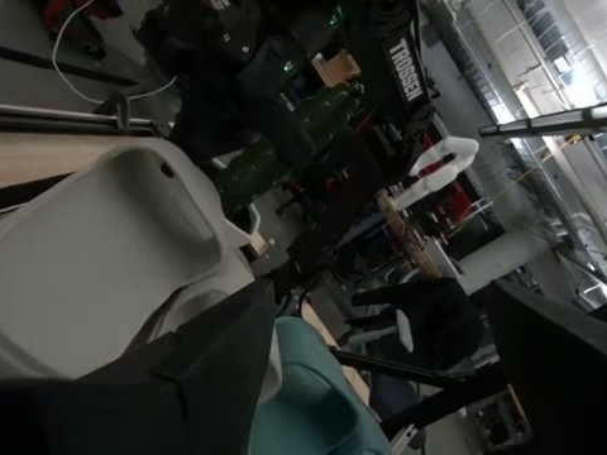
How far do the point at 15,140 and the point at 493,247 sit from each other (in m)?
5.218

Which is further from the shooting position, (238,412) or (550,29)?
(550,29)

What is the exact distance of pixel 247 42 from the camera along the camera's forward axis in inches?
12.79

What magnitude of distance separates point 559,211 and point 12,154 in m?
5.385

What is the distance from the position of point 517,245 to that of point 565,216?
0.646 meters

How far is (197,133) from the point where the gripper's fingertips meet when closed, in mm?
304

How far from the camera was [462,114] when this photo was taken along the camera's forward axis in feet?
15.705

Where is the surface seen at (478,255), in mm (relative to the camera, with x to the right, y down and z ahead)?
(2221, 361, 4991)

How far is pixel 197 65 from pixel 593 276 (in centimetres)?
568.0

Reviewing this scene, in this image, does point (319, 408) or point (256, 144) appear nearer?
point (319, 408)

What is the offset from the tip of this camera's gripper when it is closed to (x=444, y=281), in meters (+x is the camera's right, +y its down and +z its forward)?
(0.803, 0.294, 2.211)

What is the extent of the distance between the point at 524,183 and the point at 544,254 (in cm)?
92.5

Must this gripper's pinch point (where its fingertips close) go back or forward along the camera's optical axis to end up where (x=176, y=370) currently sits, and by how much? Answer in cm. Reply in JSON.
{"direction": "back", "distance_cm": 4.5}

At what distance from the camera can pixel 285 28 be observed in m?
0.346

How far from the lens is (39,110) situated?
1.866 ft

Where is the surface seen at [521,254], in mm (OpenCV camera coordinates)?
(2740, 341, 4884)

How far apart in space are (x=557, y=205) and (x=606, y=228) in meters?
0.651

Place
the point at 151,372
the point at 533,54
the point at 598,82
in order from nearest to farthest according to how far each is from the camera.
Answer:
the point at 151,372 < the point at 598,82 < the point at 533,54

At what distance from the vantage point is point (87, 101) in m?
2.459

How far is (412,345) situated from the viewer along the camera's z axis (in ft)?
6.724

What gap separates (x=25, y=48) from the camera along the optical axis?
2.282 meters

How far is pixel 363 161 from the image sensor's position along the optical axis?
0.576 metres

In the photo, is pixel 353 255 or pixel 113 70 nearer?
pixel 113 70

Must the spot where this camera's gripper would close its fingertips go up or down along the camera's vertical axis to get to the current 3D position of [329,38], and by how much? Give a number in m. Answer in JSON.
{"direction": "up", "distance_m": 0.192}

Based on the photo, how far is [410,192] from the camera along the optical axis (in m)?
2.559

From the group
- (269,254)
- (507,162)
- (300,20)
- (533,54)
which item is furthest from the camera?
(507,162)

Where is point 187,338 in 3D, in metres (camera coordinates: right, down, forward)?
(-0.020, 0.020, 0.074)
